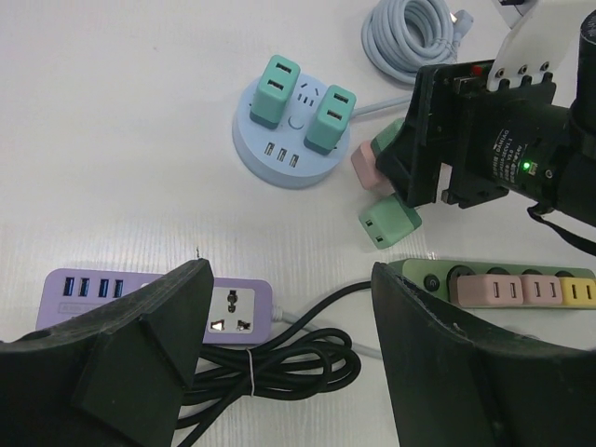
Query: In pixel coordinates where y counts downward from the top row, which of the purple power strip @ 73,292 or the round blue socket hub @ 276,155 has the smaller y value?
Result: the round blue socket hub
Query: If the round blue socket hub @ 276,155 is handed over to where the purple power strip @ 73,292 sits, which way does it travel in the image, right or left?
Result: left
Query: If you stuck a marker halfway between the round blue socket hub @ 276,155 and the purple power strip @ 73,292, which side of the marker would the round blue socket hub @ 276,155 be on, right or left?
Result: right
